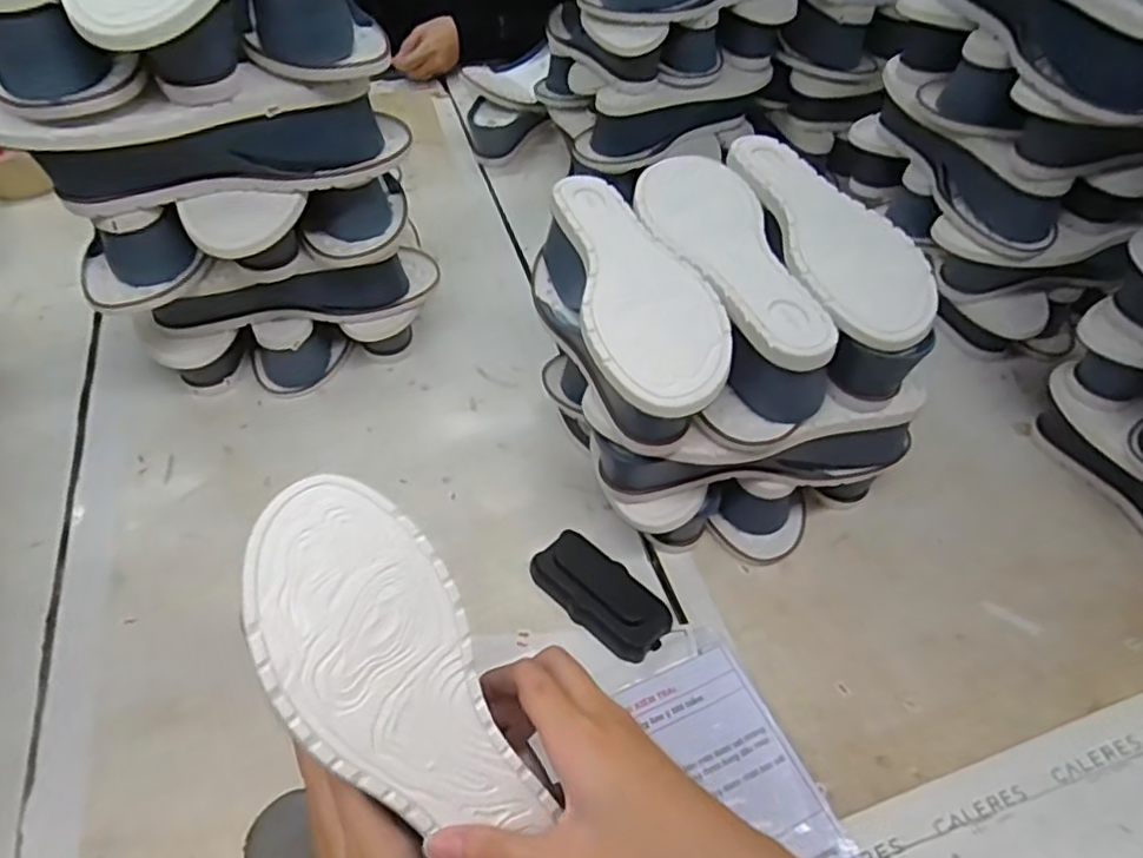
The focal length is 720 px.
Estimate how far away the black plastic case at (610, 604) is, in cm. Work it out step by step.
Edges: (546, 547), (658, 648)
Actual size ≈ 11.2 cm
Size in the image = √((658 − 546)² + (648 − 547)²) = 151 px
Depth = focal length × actual size / size in the image = 720 × 11.2 / 151 = 53.4 cm
